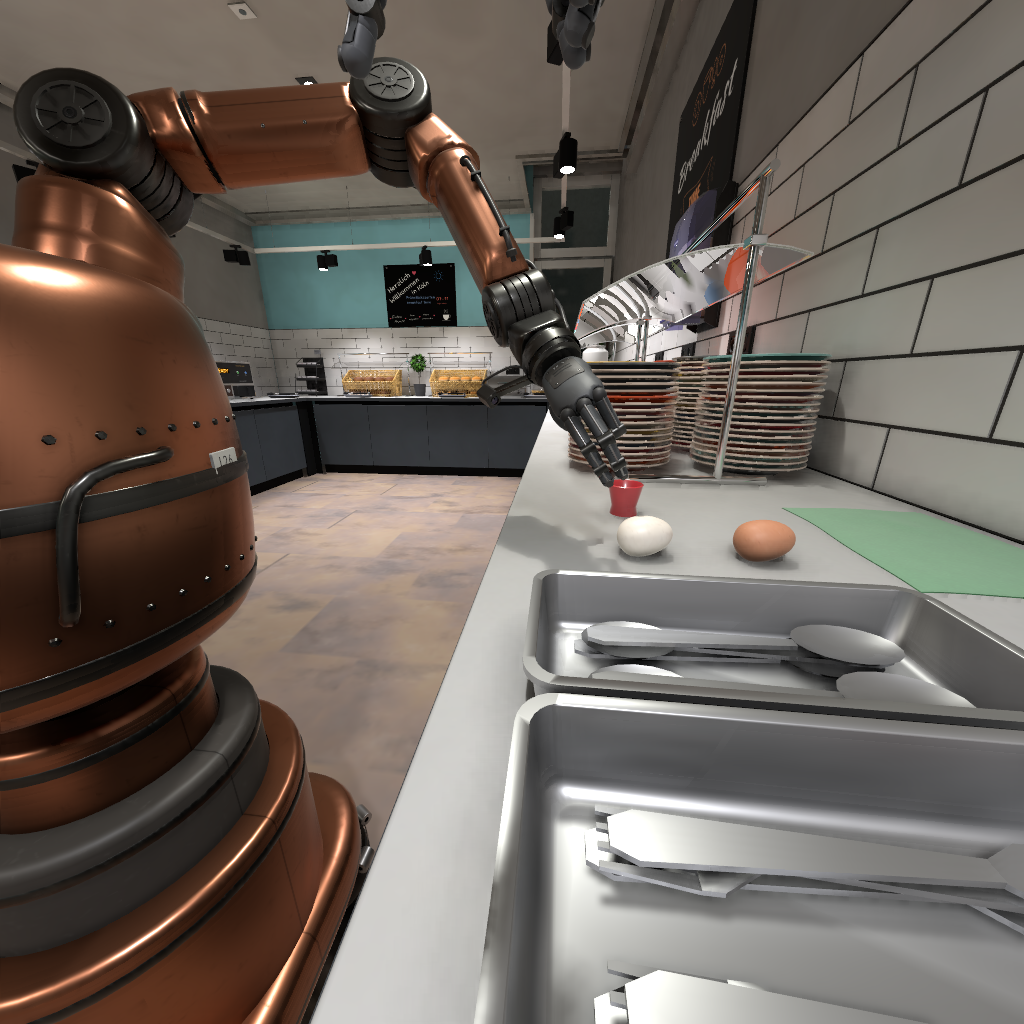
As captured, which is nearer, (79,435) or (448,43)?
(79,435)

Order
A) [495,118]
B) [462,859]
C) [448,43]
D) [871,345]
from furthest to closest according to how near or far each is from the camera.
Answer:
[495,118] → [448,43] → [871,345] → [462,859]

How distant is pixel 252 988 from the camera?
20.15 inches

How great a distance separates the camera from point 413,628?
1755 millimetres

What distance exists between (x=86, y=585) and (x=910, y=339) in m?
1.043

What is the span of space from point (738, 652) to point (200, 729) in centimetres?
62.5

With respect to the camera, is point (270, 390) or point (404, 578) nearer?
point (404, 578)

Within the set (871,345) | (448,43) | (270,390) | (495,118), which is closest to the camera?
(871,345)

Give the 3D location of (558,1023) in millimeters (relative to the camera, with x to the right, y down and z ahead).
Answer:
(13, 147, 115)

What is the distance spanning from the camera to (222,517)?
42.5 centimetres

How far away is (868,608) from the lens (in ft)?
0.893

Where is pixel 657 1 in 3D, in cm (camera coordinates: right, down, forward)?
(66.8, -234.2, 184.3)

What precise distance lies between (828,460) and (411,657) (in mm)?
1446

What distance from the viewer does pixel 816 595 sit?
0.900 ft

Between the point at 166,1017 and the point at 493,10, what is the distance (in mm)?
3295

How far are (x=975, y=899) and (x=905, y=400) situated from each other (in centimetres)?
72.8

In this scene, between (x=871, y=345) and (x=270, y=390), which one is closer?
(x=871, y=345)

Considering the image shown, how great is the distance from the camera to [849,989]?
0.122 metres

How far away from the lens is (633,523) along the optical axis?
0.416 metres

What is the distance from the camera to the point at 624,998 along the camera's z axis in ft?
0.370

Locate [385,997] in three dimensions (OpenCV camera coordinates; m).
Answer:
(-0.038, 0.148, 0.122)

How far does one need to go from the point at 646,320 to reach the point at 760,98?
62.3 centimetres

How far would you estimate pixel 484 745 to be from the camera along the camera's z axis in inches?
8.12
